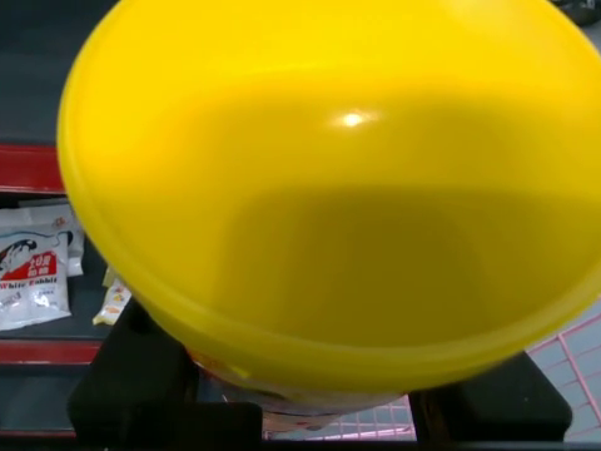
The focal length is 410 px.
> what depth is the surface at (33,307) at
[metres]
0.626 m.
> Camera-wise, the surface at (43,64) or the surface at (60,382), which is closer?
The surface at (43,64).
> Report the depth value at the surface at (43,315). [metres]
0.628 m.
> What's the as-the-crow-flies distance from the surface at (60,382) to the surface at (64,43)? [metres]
0.813 m.
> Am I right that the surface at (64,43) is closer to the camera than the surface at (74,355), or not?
Yes.
